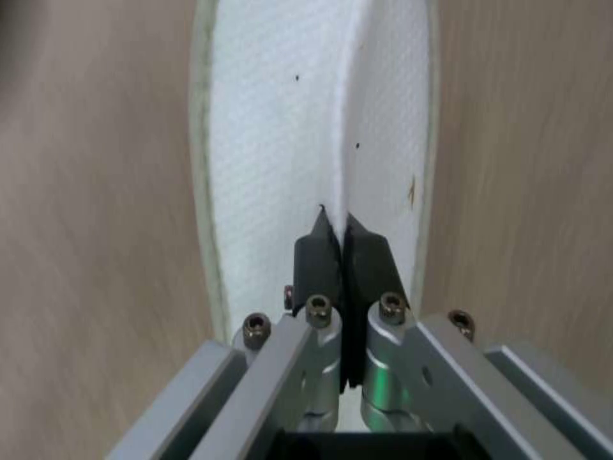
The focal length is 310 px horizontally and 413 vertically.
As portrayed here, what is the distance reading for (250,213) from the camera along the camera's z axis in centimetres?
17.3

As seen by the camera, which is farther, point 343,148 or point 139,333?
point 139,333

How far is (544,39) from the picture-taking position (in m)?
0.175

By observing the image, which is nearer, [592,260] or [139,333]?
[592,260]

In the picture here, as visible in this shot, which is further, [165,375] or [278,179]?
[165,375]

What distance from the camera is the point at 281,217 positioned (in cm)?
16.9

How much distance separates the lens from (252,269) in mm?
175

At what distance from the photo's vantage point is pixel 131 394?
0.241 meters

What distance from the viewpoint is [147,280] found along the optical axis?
24.9 centimetres

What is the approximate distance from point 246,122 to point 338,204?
67 millimetres

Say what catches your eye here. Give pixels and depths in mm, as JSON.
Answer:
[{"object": "flat white cloth slipper", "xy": [307, 127], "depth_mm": 160}]

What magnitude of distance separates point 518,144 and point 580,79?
0.039 metres

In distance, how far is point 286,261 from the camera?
6.68 inches

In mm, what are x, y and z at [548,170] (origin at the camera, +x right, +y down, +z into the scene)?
(128, -23, 164)

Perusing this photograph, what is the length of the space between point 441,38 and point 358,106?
90 millimetres

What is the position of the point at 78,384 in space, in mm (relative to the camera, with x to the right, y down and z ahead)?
(-194, 99, 262)

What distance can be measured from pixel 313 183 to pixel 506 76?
12.5 cm

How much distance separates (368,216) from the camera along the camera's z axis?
164 millimetres
